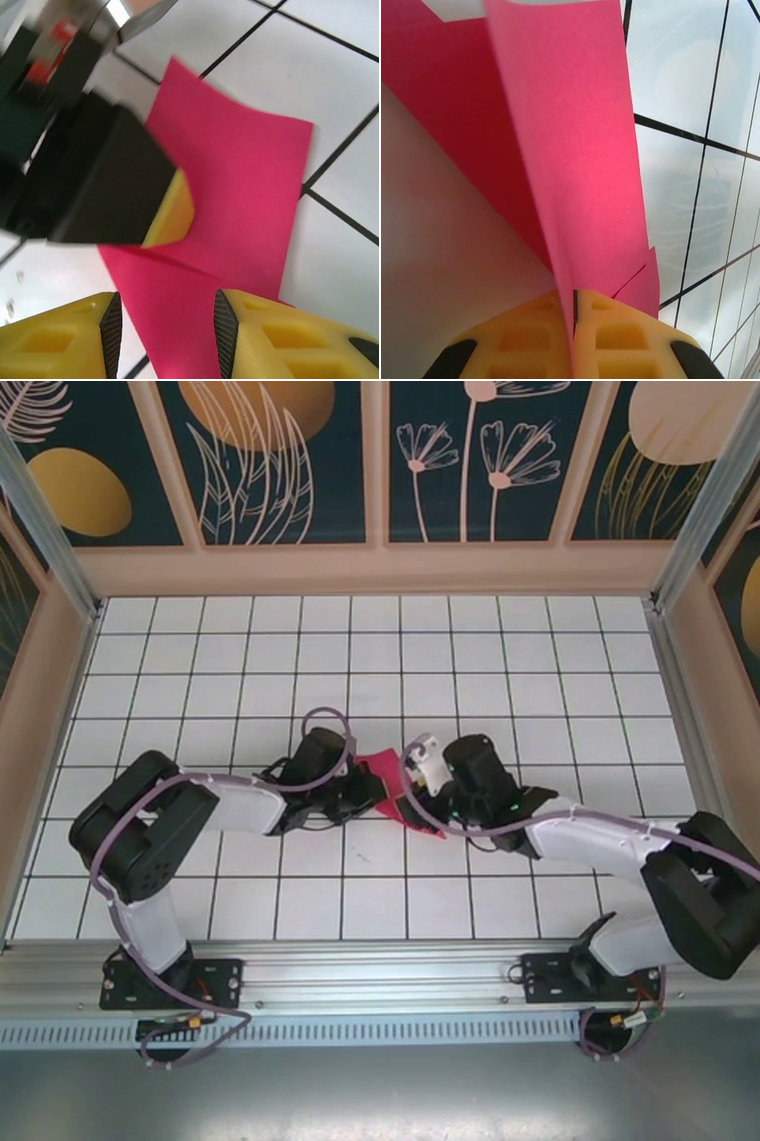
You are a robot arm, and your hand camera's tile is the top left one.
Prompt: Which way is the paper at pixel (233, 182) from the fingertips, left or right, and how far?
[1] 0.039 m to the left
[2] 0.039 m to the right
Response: 2

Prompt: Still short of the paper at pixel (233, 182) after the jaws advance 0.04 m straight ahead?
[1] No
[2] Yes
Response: 2

